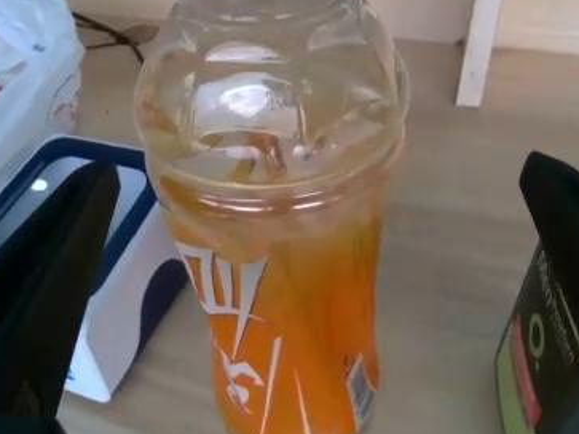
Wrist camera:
How far off is the surface at (x=99, y=362) from the orange drink bottle located at (x=271, y=305)? [inches] Leave out the unit.
=> 4.5
the camera and the surface at (x=372, y=417) more than 13 inches apart? Return a boolean.
=> False
Estimate how far the surface at (x=147, y=267) lies from the surface at (x=372, y=417) in the physical scene. [inches] Leave out the unit.
=> 4.8
Checking: how far is the surface at (x=511, y=58) from the surface at (x=195, y=198)? [inches] Leave out the unit.
=> 15.5
From where this photo was taken, how far away is the orange drink bottle located at (x=271, y=305)? [inches] Leave out the unit.
=> 5.9
how far apart the surface at (x=51, y=77) and the surface at (x=479, y=104)
[inches] Leave out the unit.
=> 11.9
